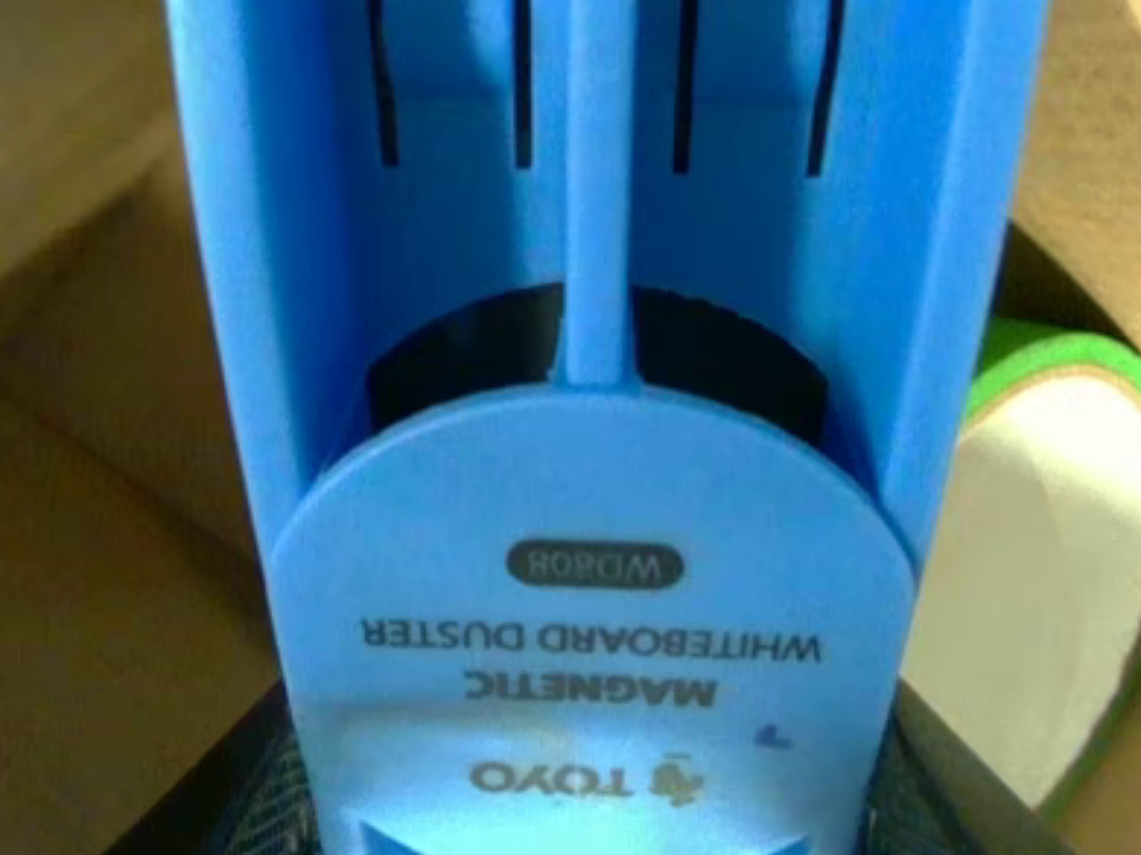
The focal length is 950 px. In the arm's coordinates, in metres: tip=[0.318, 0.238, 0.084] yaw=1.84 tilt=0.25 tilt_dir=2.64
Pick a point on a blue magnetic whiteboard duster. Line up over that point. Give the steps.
Blue magnetic whiteboard duster: at (608, 89)
Spot straight below the gripper: (587, 720)
Gap right in the picture ≈ -0.003 m
Gap up in the picture ≈ 0.059 m
Picture right, in the arm's axes = (cos(yaw), sin(yaw)) = (cos(1.84), sin(1.84)) = (-0.266, 0.964)
Picture up, in the arm's axes = (-sin(yaw), cos(yaw)) = (-0.964, -0.266)
Move = gap right × picture right + gap up × picture up = -0.003 × (-0.266, 0.964) + 0.059 × (-0.964, -0.266) = (-0.056, -0.019) m
New position = tip + move = (0.318, 0.238) + (-0.056, -0.019) = (0.262, 0.219) m
Distance to move = √((-0.056)² + (-0.019)²) = 0.059 m
Lined up already (within 0.02 m)? 0.059 ≥ 0.02, so no
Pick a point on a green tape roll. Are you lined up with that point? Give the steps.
Green tape roll: at (1049, 576)
Spot straight below the gripper: (587, 720)
Gap right in the picture ≈ 0.086 m
Gap up in the picture ≈ -0.013 m, after correcting for the viewing angle (in raw pixels, the point is above the landing spot)
Picture right, in the arm's axes = (cos(yaw), sin(yaw)) = (cos(1.84), sin(1.84)) = (-0.266, 0.964)
Picture up, in the arm's axes = (-sin(yaw), cos(yaw)) = (-0.964, -0.266)
Move = gap right × picture right + gap up × picture up = 0.086 × (-0.266, 0.964) + (-0.013) × (-0.964, -0.266) = (-0.010, 0.086) m
New position = tip + move = (0.318, 0.238) + (-0.010, 0.086) = (0.308, 0.324) m
Distance to move = √((-0.010)² + 0.086²) = 0.087 m
Lined up (within 0.02 m)? 0.087 ≥ 0.02, so no
